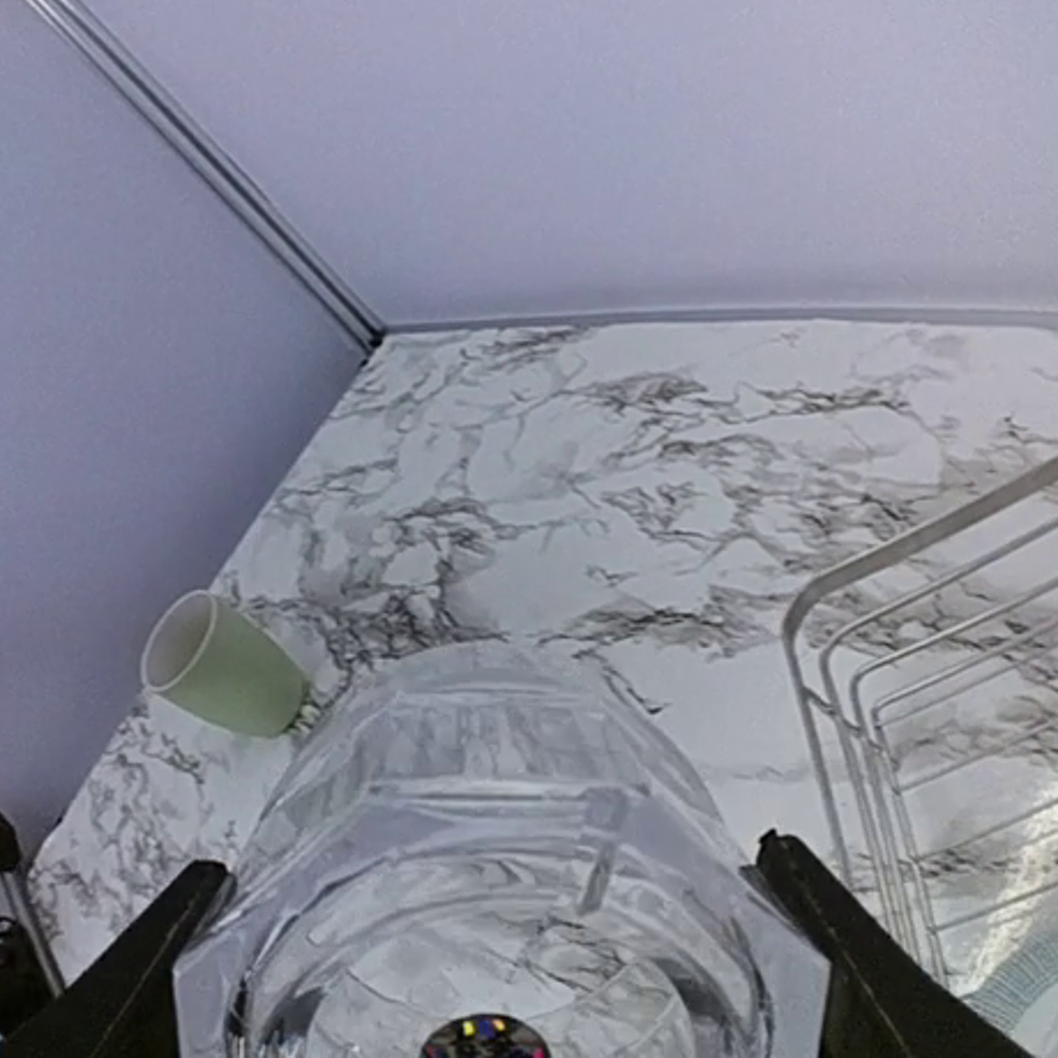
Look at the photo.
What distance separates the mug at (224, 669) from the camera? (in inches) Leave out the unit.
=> 19.9
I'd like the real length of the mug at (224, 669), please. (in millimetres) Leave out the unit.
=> 123
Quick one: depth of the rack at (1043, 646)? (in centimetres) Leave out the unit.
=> 28.3
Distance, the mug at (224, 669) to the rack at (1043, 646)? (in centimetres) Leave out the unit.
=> 47.2
